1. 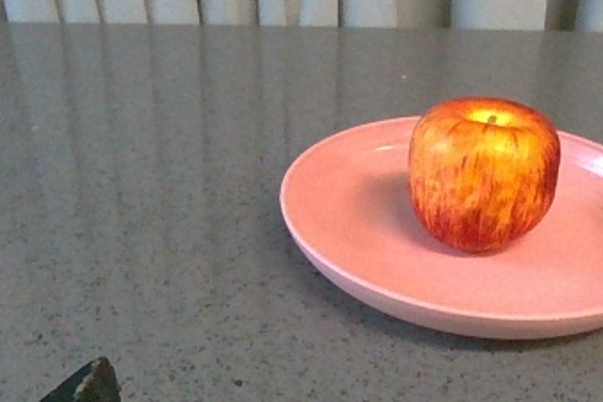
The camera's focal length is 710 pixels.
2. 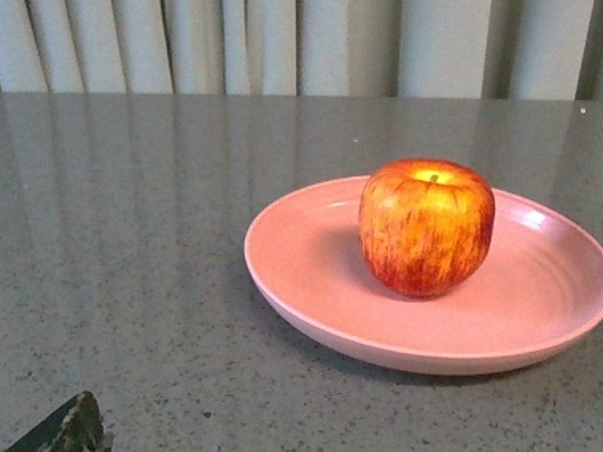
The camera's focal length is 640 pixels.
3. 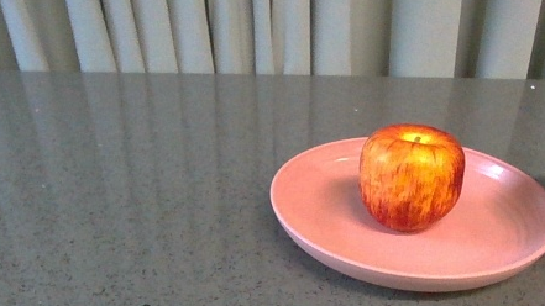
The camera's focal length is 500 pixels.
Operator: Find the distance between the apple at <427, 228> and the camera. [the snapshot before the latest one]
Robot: around 30.2 centimeters
